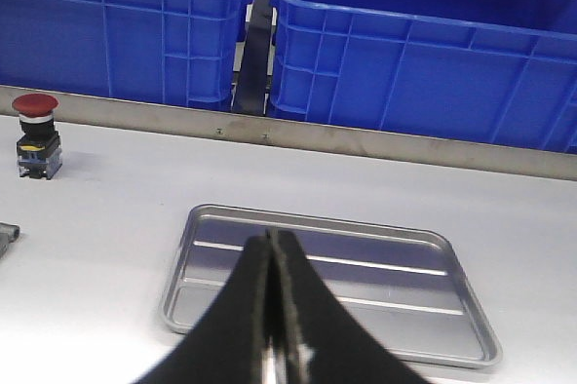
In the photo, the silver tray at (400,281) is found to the right of the gripper.
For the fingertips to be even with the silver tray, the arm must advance 0.23 metres.
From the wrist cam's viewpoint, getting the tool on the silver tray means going down.
